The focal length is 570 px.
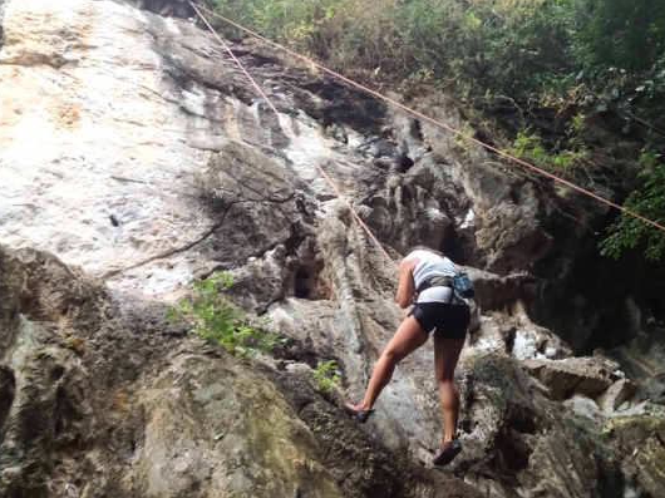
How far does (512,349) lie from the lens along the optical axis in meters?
7.43

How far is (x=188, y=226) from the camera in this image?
5.93 meters

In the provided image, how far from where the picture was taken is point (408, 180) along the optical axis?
8750mm

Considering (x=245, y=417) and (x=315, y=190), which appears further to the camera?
(x=315, y=190)

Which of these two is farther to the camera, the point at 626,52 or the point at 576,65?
the point at 576,65

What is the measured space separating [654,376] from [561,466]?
15.4ft

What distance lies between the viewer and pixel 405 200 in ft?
27.8

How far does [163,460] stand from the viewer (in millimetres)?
3274

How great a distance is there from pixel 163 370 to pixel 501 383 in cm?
308

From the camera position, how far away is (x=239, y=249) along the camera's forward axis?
238 inches

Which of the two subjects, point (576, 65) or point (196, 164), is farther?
point (576, 65)

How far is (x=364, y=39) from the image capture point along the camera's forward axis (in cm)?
1127

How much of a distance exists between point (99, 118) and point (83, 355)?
381 centimetres

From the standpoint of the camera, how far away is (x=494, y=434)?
4.93 metres

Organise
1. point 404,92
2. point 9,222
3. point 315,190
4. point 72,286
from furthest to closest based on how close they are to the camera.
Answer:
point 404,92 > point 315,190 > point 9,222 > point 72,286

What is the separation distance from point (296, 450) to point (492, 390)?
246 cm

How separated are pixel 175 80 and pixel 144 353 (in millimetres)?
5242

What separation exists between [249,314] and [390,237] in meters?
3.14

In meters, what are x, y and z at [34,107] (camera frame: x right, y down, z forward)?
(-3.33, -1.59, 6.46)

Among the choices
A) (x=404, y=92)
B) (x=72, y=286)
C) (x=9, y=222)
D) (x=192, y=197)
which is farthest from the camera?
(x=404, y=92)

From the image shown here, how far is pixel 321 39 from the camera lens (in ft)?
37.1

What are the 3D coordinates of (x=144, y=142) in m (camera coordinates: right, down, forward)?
(-2.20, -1.25, 6.76)

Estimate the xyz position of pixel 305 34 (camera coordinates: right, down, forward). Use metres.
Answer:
(-0.52, -4.16, 11.01)
